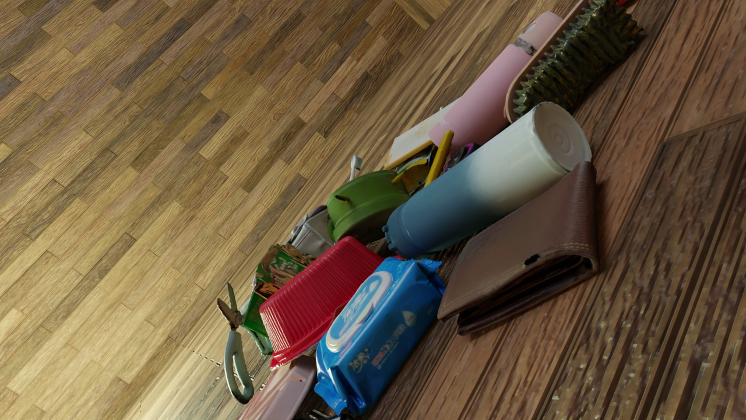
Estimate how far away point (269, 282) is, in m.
0.717
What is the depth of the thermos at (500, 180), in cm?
48.9
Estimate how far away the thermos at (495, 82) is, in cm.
63.4
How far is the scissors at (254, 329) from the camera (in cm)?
76.2
